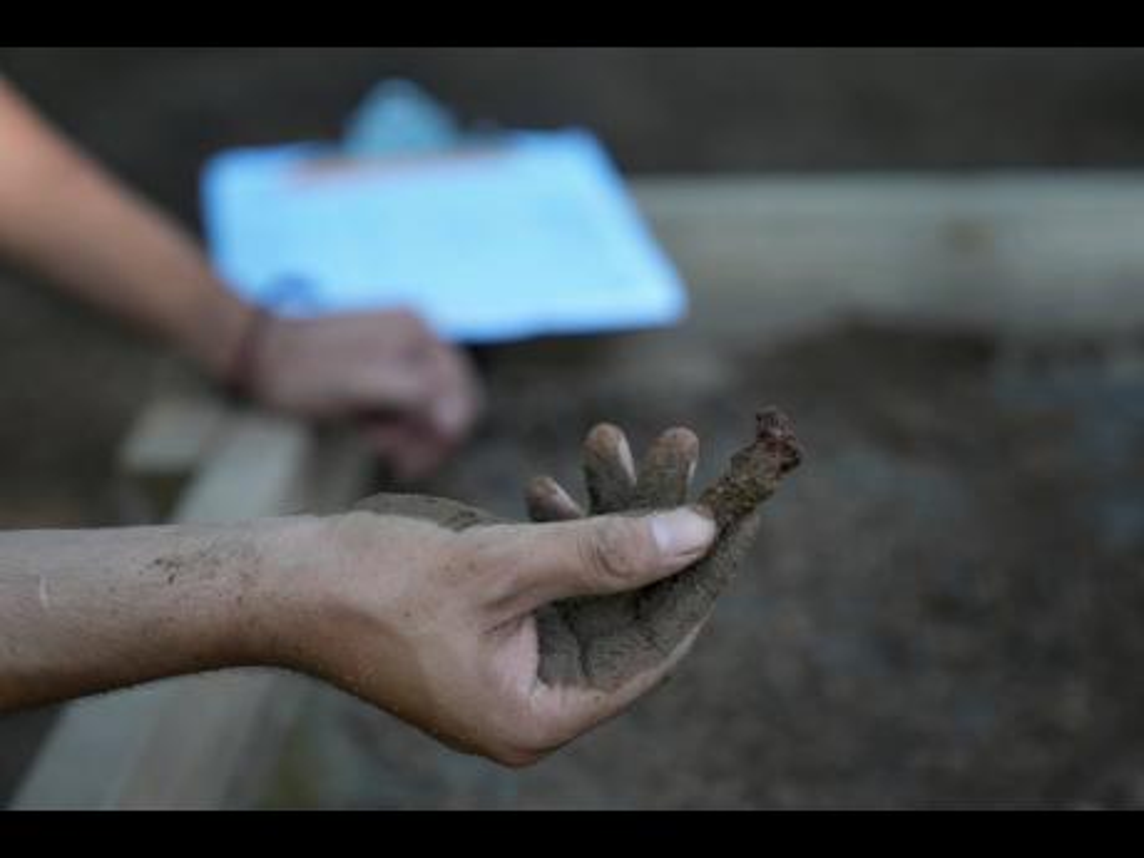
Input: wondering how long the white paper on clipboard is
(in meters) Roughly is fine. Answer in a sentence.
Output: It's 0.3 m long.
